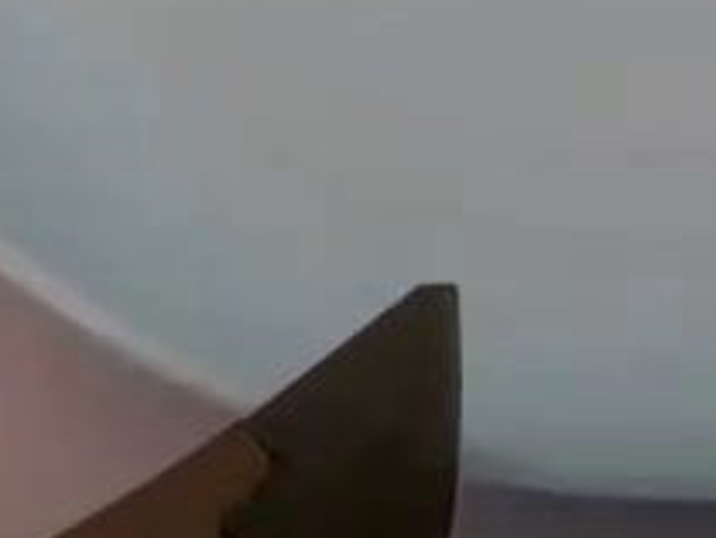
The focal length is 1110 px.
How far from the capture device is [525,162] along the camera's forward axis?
151mm

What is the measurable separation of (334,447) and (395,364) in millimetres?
15

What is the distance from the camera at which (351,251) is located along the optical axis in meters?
0.148

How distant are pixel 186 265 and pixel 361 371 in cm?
6.3

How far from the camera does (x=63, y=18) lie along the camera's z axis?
0.160 metres

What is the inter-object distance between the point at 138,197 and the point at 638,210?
6.6cm

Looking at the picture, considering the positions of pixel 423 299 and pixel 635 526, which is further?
pixel 635 526

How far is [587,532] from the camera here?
0.139m

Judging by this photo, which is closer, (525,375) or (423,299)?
(423,299)

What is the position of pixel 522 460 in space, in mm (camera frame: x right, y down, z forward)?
(19, 22, 128)

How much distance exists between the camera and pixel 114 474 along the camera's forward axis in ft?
0.492

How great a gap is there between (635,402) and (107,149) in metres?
0.076

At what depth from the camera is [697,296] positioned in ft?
0.460

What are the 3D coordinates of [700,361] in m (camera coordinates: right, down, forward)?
(0.043, 0.012, 0.135)

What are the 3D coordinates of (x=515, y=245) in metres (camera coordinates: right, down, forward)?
(0.021, -0.003, 0.147)

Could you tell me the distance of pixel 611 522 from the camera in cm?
13.9

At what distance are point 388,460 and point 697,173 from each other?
8.6 cm

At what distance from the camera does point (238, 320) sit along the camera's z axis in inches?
5.54

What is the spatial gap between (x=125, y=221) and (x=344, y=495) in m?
0.085

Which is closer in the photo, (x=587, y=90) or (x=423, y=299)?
(x=423, y=299)

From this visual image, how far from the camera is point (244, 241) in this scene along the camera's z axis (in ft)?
0.485
